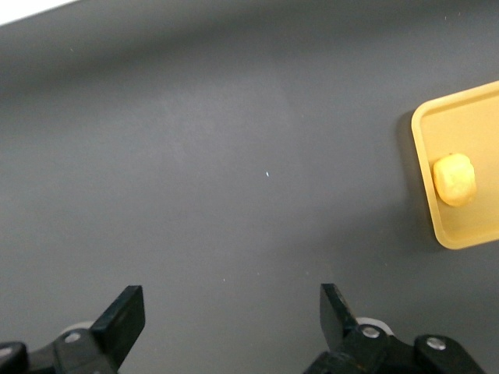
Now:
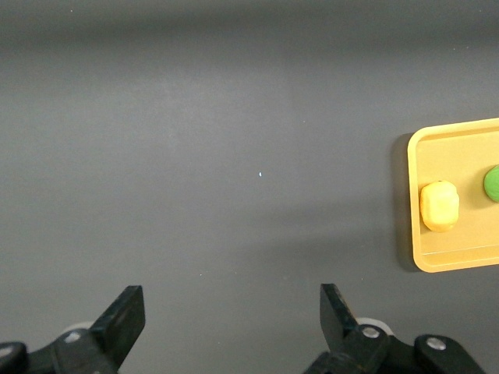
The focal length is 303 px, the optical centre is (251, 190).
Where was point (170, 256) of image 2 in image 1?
[192, 265]
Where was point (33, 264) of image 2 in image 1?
[69, 288]
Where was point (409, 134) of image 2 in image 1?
[412, 111]
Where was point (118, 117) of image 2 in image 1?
[126, 139]
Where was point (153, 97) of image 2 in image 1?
[155, 115]
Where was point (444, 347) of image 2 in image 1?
on the gripper
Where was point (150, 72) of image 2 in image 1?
[148, 92]
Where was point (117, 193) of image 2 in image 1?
[134, 211]
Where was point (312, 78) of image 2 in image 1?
[304, 72]
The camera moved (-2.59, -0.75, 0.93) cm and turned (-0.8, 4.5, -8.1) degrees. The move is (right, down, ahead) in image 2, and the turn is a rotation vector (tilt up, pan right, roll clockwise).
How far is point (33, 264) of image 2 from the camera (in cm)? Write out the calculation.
Same point in image 1: (69, 288)
Lens distortion: small
Without the rotation = (69, 288) rotated by (0.8, -4.5, 8.1) degrees = (23, 259)
Shift in x = 23 − 33 = -10 px
Pixels from centre = 23 − 251 = -228 px
Depth = (focal length × move right − pixels from centre × move ahead) / shift = (303 × (-2.59) − (-228) × 0.93) / (-10) = (-784.77 − (-212.04)) / (-10) = -572.73 / (-10) = 57.3 cm
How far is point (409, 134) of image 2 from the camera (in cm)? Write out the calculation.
Same point in image 1: (412, 111)
Lens distortion: small
Without the rotation = (412, 111) rotated by (0.8, -4.5, 8.1) degrees = (392, 131)
Shift in x = 392 − 409 = -17 px
Pixels from centre = 392 − 251 = 141 px
Depth = (focal length × move right − pixels from centre × move ahead) / shift = (303 × (-2.59) − 141 × 0.93) / (-17) = (-784.77 − 131.13) / (-17) = -915.9 / (-17) = 53.9 cm
